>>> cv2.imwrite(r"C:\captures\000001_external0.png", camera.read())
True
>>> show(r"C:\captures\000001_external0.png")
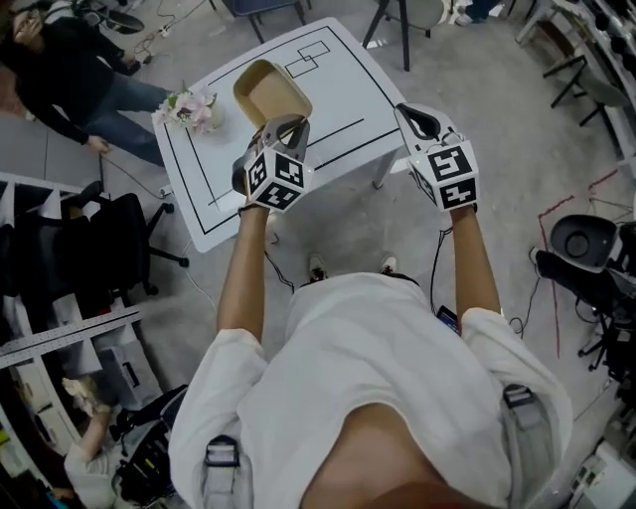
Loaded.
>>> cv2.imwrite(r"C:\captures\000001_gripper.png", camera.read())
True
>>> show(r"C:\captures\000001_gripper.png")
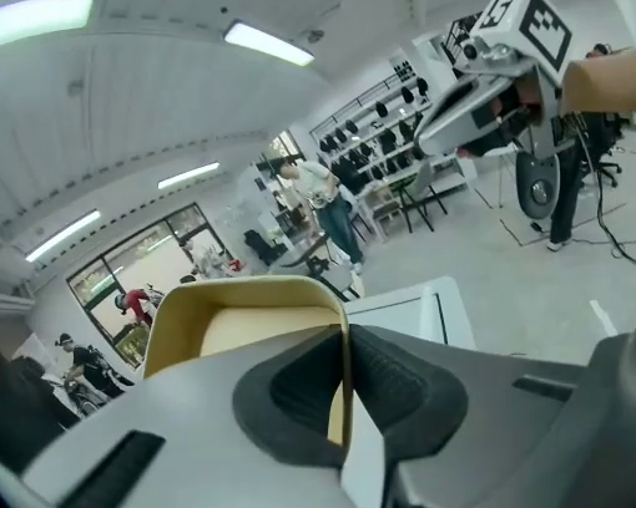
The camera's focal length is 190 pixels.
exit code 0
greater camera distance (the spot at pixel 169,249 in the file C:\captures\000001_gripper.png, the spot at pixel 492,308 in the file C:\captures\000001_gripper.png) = the spot at pixel 169,249 in the file C:\captures\000001_gripper.png
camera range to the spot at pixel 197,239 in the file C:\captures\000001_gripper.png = 4.38 m
